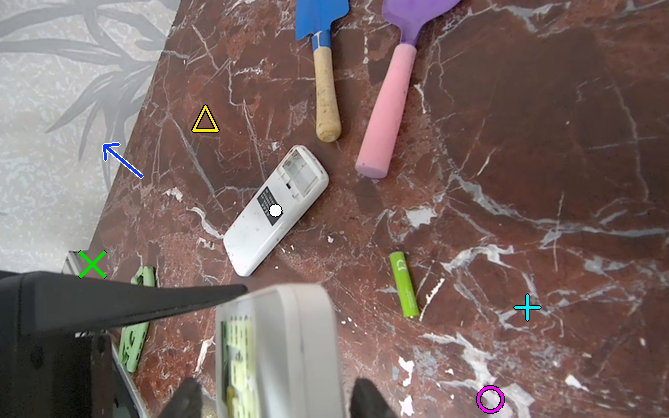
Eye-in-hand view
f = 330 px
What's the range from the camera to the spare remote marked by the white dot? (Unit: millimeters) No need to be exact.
I'd say 319 mm.
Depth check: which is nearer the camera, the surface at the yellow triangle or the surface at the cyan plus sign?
The surface at the cyan plus sign sits closer.
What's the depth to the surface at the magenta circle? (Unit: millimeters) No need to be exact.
Roughly 226 mm.
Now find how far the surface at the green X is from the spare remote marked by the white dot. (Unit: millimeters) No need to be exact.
Around 468 mm, point to point.
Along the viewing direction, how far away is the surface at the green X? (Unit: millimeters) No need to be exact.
The camera is 555 mm from the surface at the green X.
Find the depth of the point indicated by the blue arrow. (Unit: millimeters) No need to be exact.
It's roughly 610 mm from the lens.
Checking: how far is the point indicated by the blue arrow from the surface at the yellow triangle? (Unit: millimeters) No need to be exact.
roughly 332 mm
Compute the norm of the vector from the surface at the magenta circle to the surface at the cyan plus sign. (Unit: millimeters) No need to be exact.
Just about 57 mm.
